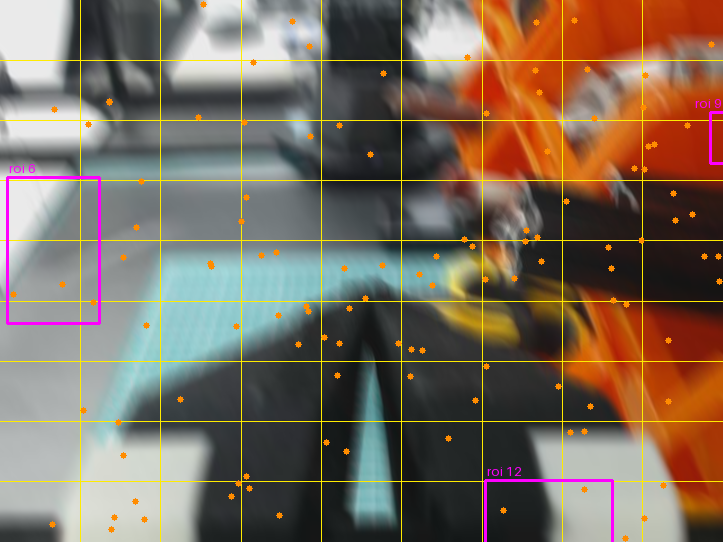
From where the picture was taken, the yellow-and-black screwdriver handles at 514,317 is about 0.295 m away.
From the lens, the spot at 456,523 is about 0.067 m away.
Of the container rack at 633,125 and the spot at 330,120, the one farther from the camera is the spot at 330,120.
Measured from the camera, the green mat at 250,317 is 0.563 m away.
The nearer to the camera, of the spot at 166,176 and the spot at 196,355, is the spot at 196,355.
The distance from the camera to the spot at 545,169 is 0.271 m.
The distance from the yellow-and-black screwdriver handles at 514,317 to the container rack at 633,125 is 0.099 m.
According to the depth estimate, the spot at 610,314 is 0.205 m from the camera.
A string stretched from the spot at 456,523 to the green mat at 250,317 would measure 0.504 m.
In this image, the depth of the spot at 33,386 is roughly 0.509 m.
